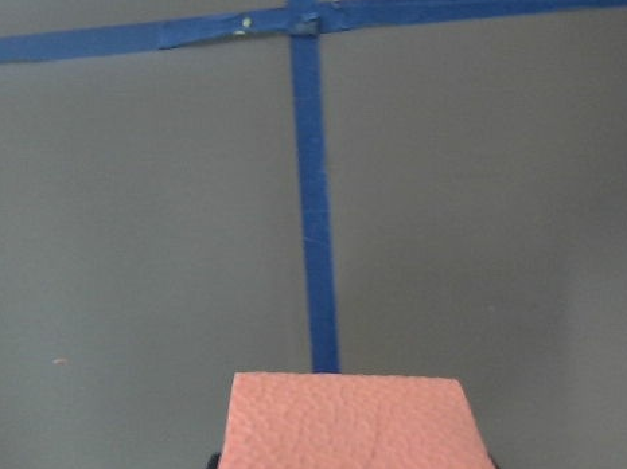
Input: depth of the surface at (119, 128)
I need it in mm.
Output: about 222 millimeters
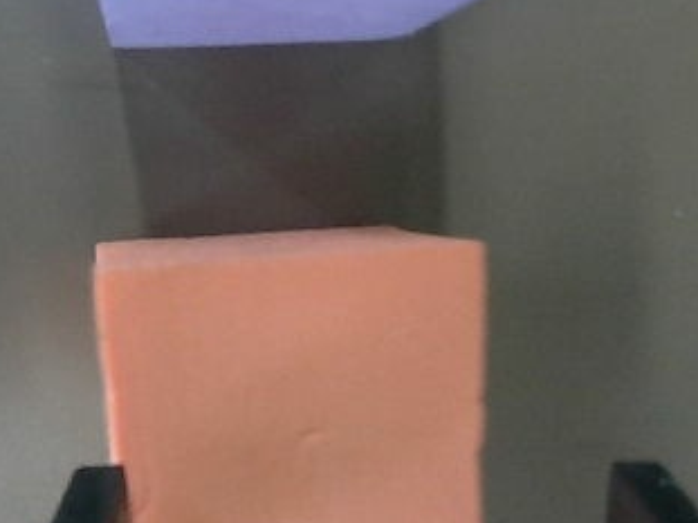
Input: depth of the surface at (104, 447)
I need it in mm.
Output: about 212 millimeters
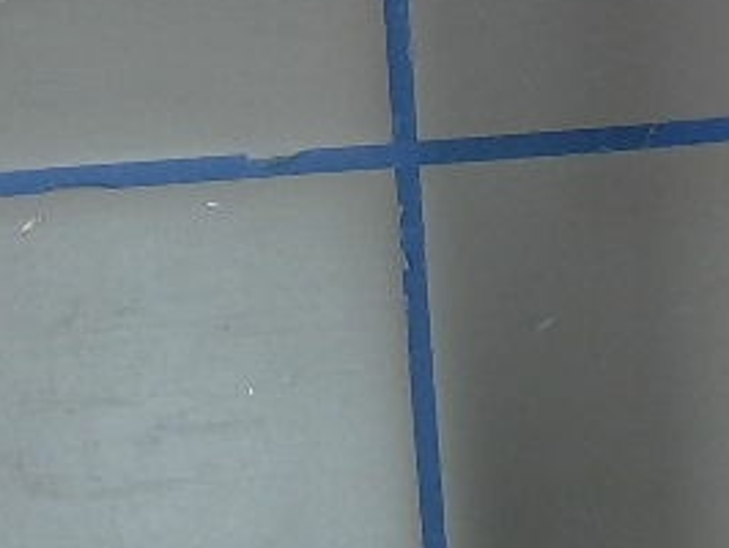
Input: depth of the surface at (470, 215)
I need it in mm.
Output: about 526 millimeters
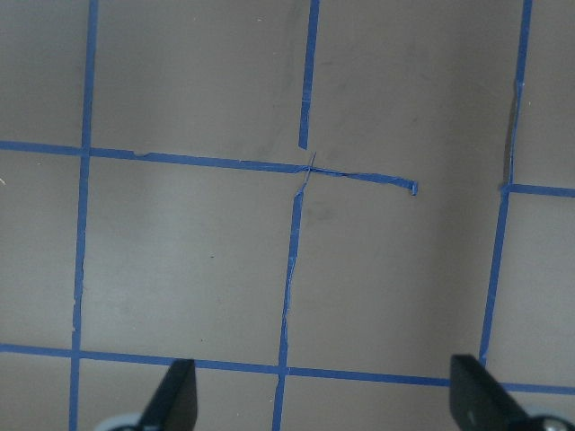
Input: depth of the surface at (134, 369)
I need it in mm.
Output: about 493 millimeters
